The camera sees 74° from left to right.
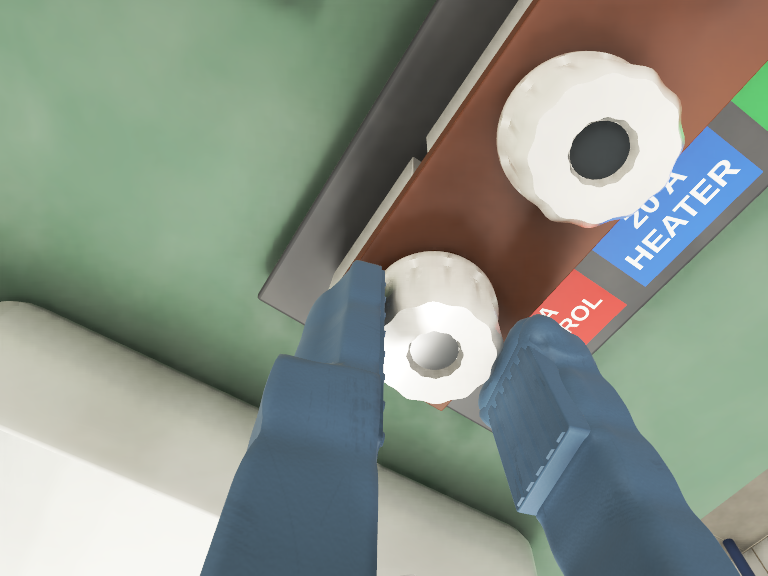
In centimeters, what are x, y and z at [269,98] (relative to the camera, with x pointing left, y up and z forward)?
(4.5, 7.5, 19.9)

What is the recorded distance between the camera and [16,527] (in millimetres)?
321

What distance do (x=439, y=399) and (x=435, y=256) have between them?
42mm

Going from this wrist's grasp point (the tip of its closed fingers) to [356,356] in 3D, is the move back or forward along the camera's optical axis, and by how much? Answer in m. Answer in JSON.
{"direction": "back", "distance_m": 0.050}

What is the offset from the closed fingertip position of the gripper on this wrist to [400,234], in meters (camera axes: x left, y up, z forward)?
(-0.009, 0.025, 0.007)

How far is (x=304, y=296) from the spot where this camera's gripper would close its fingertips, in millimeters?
72

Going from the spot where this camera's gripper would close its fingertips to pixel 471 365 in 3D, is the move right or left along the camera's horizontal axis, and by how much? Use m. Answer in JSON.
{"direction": "right", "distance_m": 0.028}

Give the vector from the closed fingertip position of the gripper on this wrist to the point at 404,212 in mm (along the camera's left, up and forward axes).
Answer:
(-10, 31, 4)

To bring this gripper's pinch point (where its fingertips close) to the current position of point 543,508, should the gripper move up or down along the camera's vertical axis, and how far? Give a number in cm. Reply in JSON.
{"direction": "down", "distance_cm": 4.3}

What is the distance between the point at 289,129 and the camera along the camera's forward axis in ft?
0.67

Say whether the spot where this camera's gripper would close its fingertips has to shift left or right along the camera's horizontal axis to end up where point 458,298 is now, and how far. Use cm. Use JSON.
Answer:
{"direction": "right", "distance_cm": 2.3}

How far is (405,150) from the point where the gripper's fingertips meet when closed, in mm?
69

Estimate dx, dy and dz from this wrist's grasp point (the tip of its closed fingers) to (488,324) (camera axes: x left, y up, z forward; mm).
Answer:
(-31, -2, -15)

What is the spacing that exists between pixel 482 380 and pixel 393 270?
1.63 inches

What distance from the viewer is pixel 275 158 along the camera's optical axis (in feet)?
0.69

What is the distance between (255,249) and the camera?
9.00 inches

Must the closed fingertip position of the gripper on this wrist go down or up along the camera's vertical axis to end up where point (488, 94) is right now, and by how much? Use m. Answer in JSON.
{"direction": "up", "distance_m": 0.061}

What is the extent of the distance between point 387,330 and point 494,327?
2.9cm

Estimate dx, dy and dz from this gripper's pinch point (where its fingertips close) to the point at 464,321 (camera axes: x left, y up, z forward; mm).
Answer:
(-25, -1, -16)

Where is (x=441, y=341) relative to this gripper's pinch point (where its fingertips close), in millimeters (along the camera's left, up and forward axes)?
(-19, -7, -9)
